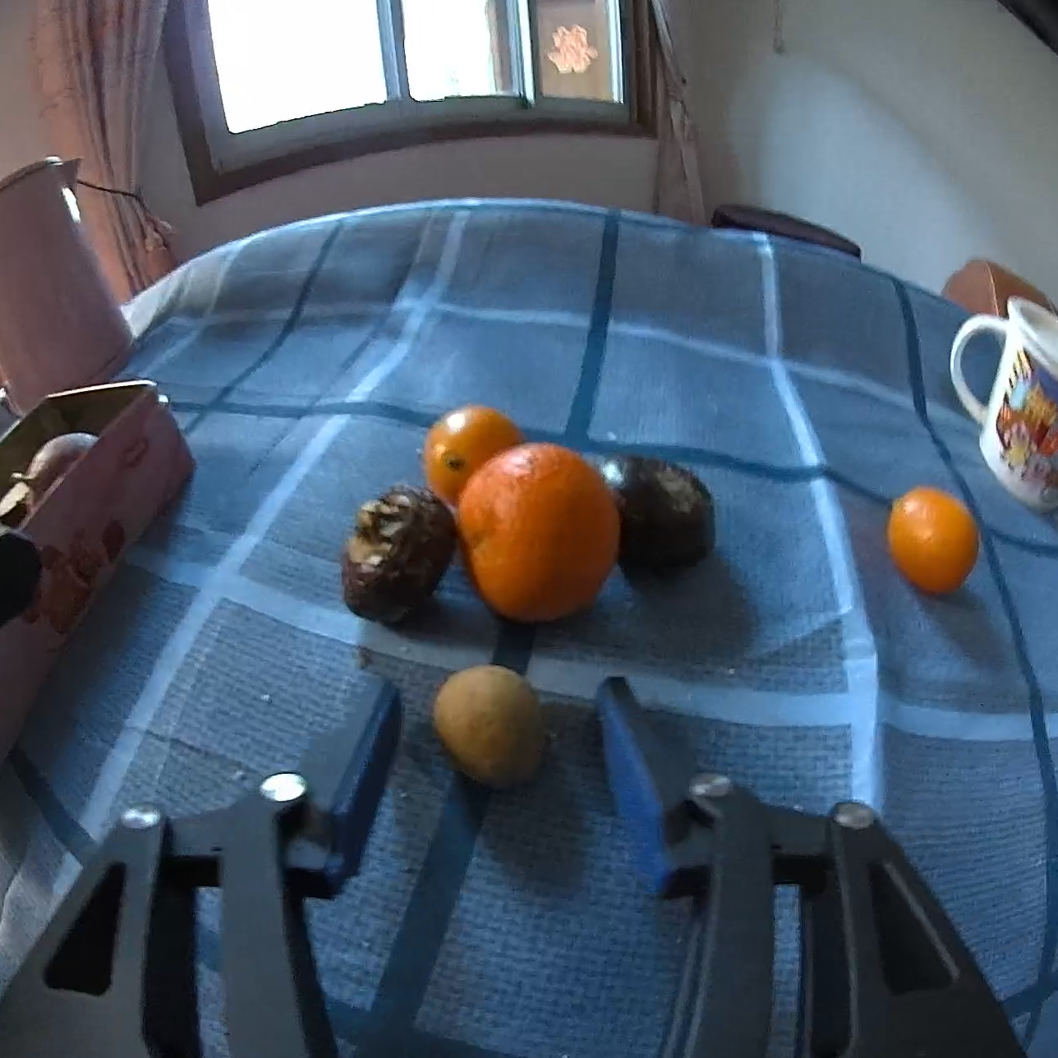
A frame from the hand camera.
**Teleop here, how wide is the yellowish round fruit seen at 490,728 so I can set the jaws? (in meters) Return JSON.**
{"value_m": 0.023}

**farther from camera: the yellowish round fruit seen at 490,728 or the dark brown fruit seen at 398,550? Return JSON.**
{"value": "dark brown fruit"}

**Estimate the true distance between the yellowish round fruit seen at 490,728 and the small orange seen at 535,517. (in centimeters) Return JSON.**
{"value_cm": 5.0}

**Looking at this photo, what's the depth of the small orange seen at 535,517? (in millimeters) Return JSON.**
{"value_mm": 120}

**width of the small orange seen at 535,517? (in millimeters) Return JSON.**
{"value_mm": 41}

